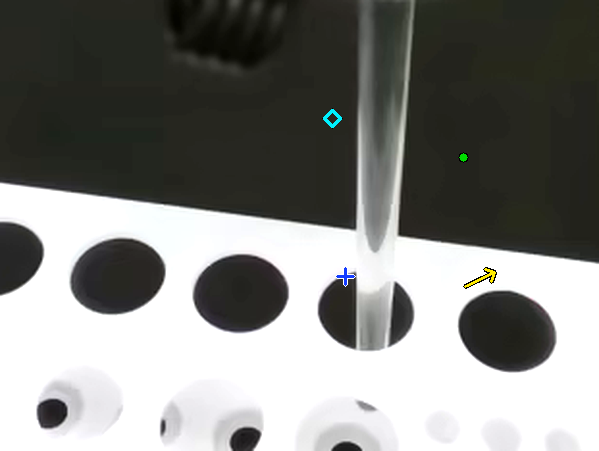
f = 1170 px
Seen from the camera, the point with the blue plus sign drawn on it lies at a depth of 270 mm.
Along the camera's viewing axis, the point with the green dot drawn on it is 397 mm out.
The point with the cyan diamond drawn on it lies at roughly 406 mm from the camera.
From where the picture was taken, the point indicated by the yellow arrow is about 268 mm away.
